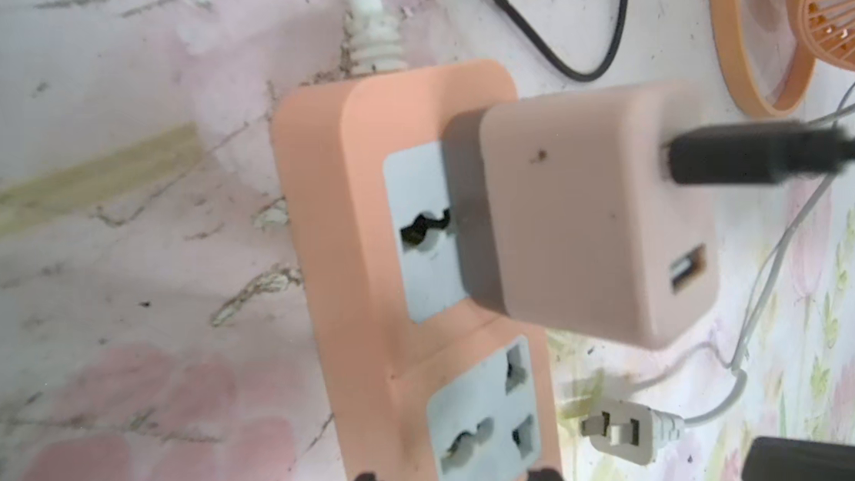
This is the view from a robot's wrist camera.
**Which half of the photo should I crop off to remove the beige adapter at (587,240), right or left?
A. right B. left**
A

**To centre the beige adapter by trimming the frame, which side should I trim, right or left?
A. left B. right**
A

